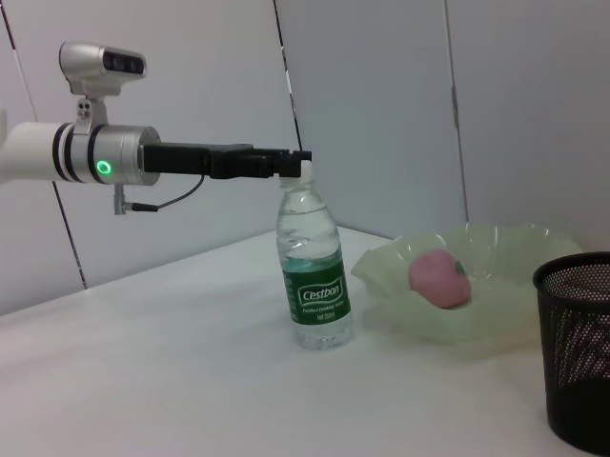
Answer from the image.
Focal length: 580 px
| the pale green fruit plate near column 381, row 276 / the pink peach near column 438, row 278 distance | 6.1 centimeters. |
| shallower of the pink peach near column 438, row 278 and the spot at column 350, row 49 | The pink peach near column 438, row 278. |
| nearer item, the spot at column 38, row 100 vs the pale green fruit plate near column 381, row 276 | The pale green fruit plate near column 381, row 276. |
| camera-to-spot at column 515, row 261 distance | 62.5 centimeters. |
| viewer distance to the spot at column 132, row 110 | 87.4 centimeters. |
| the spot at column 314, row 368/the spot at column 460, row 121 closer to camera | The spot at column 314, row 368. |
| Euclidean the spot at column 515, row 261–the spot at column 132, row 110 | 58.9 centimeters. |
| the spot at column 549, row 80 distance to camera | 54.8 centimeters. |
